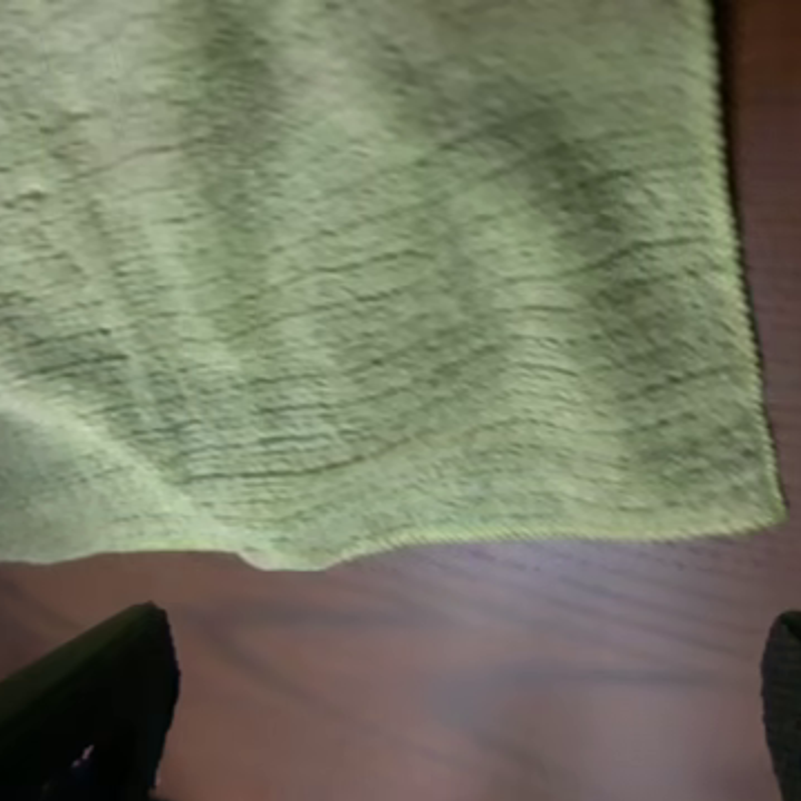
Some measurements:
wrist cam up-down from the gripper's centerline to the green cloth located at (317, 315): up 17 mm
sideways offset of the green cloth located at (317, 315) from fingertips: left 35 mm
the green cloth located at (317, 315) approach-axis distance ahead of gripper: 93 mm
